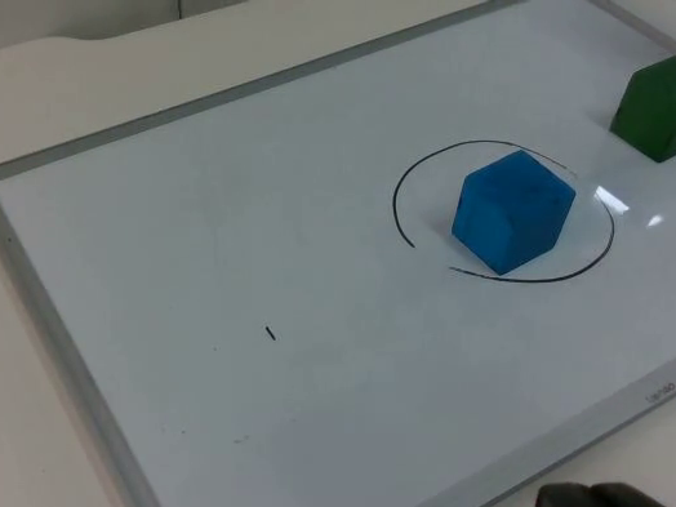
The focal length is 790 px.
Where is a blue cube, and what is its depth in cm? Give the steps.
Location: (512, 212)
Opposite edges: (474, 252), (546, 169)
Apparent size = sqrt((546 - 474)**2 + (252 - 169)**2) = 110 px
Actual size ~ 6.7 cm
Distance from the camera = focal length * actual size / apparent size = 790 * 6.7 / 110 = 48.1 cm
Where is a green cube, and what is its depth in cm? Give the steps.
Location: (653, 109)
Opposite edges: (647, 66), (647, 155)
Apparent size = 155 - 66 = 89 px
Actual size ~ 6.3 cm
Distance from the camera = focal length * actual size / apparent size = 790 * 6.3 / 89 = 55.9 cm
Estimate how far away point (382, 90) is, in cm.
64.6
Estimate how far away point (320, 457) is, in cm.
42.6
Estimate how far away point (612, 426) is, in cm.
44.1
